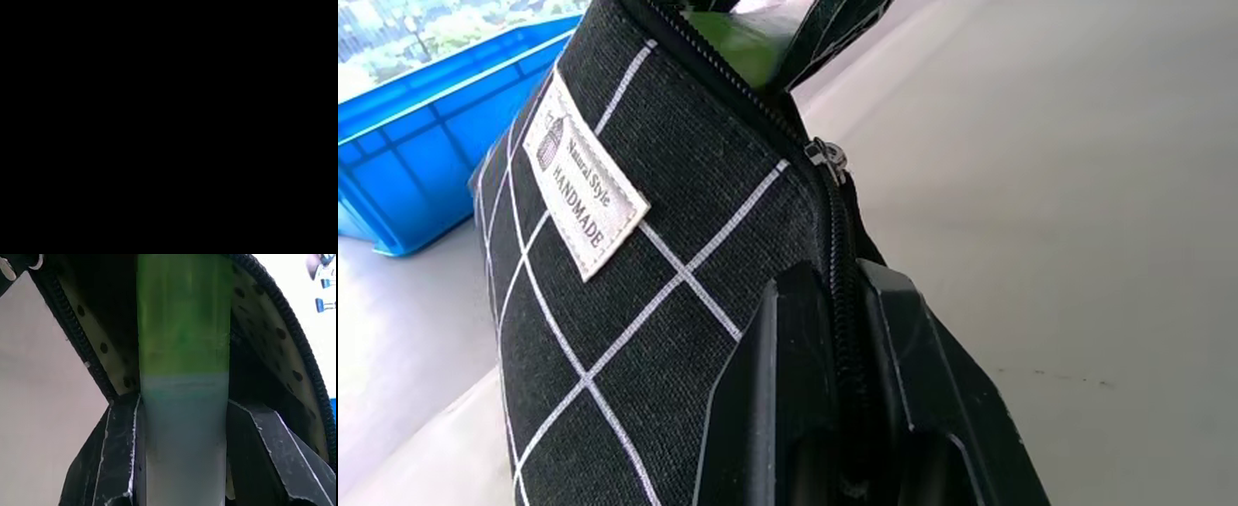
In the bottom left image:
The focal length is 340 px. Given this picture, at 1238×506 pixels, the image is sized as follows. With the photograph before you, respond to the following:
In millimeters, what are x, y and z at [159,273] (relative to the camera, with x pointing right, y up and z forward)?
(-2, 26, 79)

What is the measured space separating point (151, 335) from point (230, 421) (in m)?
0.03

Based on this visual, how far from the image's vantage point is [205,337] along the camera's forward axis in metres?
0.08

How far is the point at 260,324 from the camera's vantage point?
96mm

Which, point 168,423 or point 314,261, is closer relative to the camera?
point 168,423

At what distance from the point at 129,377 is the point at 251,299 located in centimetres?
4.5

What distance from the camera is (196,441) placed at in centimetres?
9.0

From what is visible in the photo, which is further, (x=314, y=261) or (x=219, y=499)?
(x=314, y=261)

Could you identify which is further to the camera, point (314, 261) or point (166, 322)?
point (314, 261)

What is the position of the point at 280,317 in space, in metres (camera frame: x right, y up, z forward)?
(0.031, 0.017, 0.091)

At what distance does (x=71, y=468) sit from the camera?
64mm

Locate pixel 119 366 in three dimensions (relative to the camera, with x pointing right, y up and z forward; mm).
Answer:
(-16, 4, 108)

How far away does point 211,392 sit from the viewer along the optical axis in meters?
0.09

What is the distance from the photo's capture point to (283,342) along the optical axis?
94mm

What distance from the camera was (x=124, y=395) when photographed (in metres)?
0.09

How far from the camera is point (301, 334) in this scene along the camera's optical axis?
0.09 m

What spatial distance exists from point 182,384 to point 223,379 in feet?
0.04

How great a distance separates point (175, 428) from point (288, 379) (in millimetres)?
37

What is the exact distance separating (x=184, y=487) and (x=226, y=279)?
0.186 ft

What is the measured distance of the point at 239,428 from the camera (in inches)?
3.31

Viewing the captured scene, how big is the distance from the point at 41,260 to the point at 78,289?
0.01m
